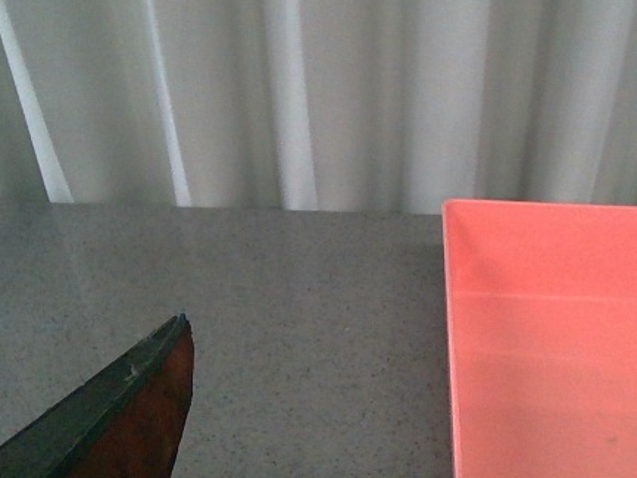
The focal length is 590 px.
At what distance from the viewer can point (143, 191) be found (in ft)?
2.670

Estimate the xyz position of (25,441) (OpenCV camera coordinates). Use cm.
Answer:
(-3.4, 2.4, 7.4)

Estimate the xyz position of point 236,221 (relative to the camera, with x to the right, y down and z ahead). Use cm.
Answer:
(-10.0, -2.3, 73.6)

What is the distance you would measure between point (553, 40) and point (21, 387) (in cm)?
60.7

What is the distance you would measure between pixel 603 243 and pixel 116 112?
58.5cm

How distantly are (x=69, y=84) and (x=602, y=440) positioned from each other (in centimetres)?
66.2

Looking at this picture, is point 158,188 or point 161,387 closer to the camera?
point 161,387

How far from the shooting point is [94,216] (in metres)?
0.756

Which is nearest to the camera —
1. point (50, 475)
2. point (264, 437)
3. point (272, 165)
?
point (50, 475)

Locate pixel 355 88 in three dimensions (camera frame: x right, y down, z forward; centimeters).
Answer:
(4.2, -17.2, 66.1)

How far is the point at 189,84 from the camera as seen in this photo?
67.3 cm

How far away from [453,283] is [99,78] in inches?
18.94

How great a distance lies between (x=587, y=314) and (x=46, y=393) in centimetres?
47.8

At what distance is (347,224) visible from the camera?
718mm

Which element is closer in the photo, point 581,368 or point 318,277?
point 581,368

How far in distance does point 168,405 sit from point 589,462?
15.61 inches

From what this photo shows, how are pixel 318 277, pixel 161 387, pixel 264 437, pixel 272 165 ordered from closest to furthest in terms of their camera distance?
pixel 161 387 < pixel 264 437 < pixel 318 277 < pixel 272 165

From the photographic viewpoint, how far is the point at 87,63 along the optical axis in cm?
70.1

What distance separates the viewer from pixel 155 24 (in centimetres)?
62.4

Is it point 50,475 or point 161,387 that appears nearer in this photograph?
point 50,475

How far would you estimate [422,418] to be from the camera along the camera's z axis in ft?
1.476

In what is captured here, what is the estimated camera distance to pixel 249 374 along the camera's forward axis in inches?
19.92

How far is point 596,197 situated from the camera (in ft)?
2.181
